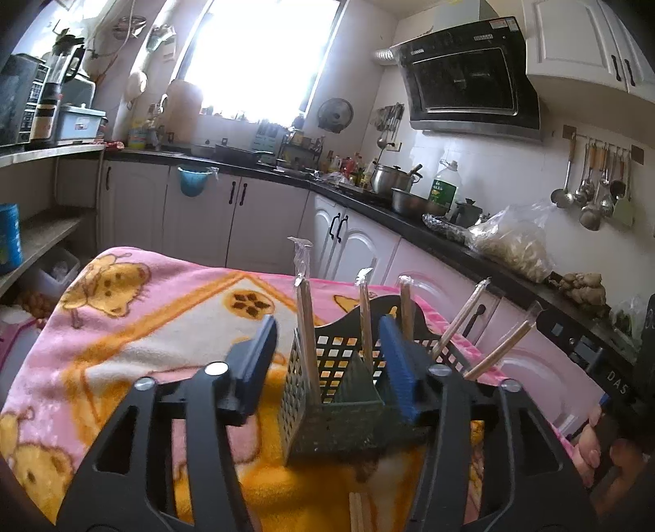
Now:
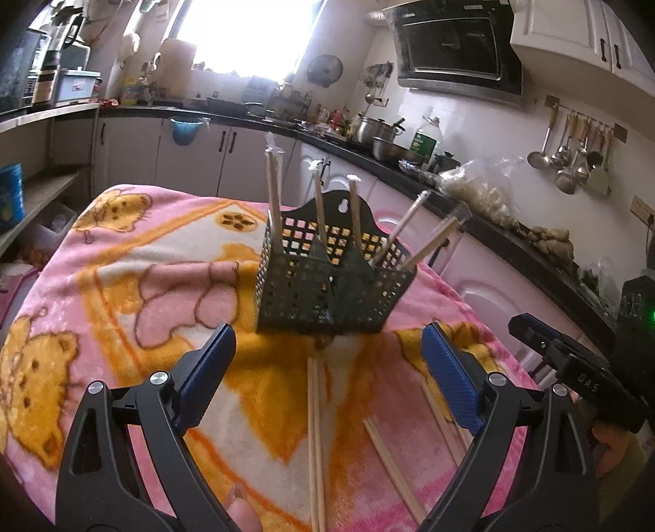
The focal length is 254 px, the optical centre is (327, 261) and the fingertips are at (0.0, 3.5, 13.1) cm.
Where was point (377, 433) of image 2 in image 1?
out of view
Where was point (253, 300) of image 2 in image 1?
[277, 423]
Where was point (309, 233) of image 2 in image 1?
[347, 350]
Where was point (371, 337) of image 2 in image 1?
[417, 452]
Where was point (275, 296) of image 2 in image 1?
[309, 438]
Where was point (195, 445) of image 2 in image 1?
out of view
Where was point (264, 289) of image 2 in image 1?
[296, 432]
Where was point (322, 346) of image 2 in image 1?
[365, 476]
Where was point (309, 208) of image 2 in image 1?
[350, 321]
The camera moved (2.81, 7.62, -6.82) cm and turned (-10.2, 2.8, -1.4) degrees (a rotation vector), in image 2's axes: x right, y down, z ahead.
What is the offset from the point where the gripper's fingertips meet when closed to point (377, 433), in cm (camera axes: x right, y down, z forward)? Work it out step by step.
Match in image 1: out of view, so can't triangulate
Depth ≈ 20.6 cm
Right of the camera ≈ 5.0 cm
Down from the camera ≈ 17.1 cm
Offset = (right, down, depth) − fingertips = (5.0, 17.1, 20.6) − (0.0, 3.5, 13.1) = (5.0, 13.6, 7.5) cm
Would closing now pinch that exact spot? no
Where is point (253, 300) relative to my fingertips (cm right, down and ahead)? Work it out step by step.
Match in image 1: (277, 423)
Lens distortion: too large to triangulate
Depth ≈ 31.8 cm
Right of the camera ≈ -9.7 cm
Down from the camera ≈ 5.2 cm
Offset = (right, down, depth) − fingertips = (-9.7, 5.2, 31.8) − (0.0, 3.5, 13.1) = (-9.7, 1.7, 18.7) cm
Would closing now pinch that exact spot? no
